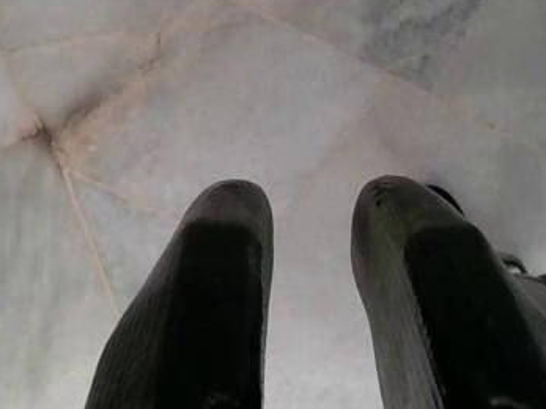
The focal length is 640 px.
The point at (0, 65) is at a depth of 70.6 centimetres.
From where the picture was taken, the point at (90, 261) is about 71.0 centimetres away.
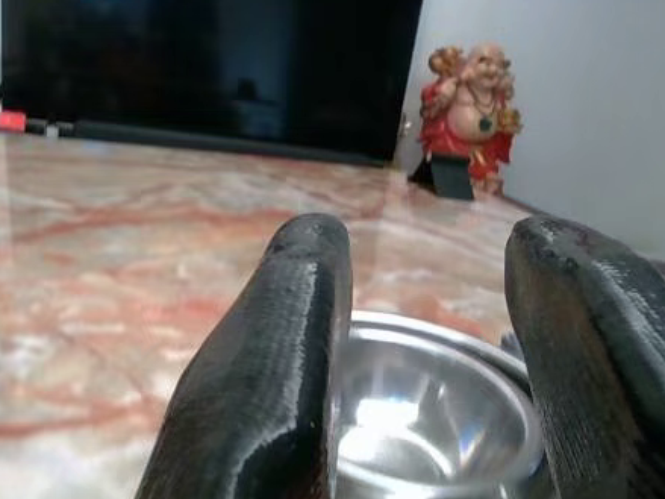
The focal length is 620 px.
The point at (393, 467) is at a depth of 25.3 centimetres.
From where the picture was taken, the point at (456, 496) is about 21.0 centimetres away.
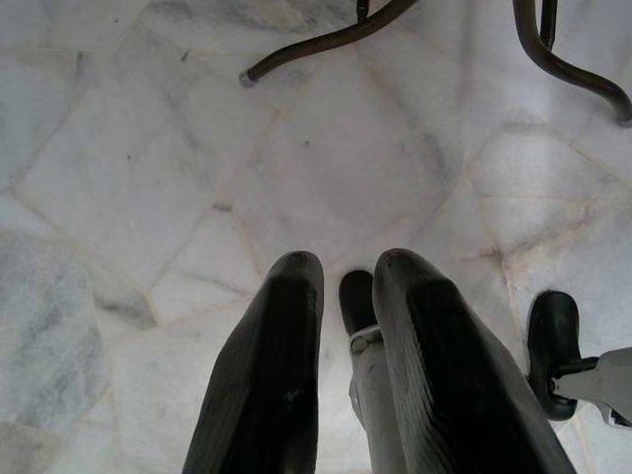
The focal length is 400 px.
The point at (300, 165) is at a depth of 69.3 centimetres.
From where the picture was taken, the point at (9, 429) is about 70.3 centimetres away.
